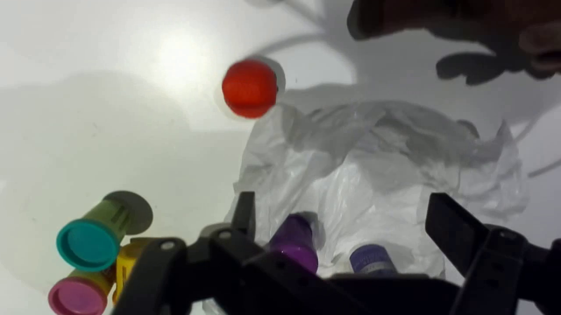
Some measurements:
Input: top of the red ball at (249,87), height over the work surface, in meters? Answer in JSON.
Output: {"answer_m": 0.043}
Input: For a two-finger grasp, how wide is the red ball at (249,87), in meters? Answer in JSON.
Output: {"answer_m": 0.043}
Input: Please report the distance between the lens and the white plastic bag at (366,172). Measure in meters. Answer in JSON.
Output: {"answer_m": 0.317}
